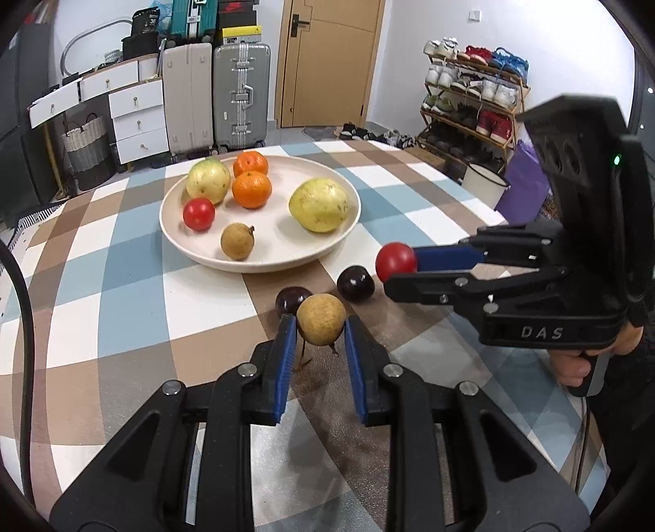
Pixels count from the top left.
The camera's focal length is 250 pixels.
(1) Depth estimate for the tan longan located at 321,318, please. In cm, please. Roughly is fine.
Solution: 12 centimetres
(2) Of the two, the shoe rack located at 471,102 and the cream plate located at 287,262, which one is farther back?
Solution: The shoe rack
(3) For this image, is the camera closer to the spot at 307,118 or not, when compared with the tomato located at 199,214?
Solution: No
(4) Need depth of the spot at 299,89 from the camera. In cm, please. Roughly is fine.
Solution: 230 centimetres
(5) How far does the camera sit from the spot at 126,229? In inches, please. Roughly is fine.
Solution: 9 inches
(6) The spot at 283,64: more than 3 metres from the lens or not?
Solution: No
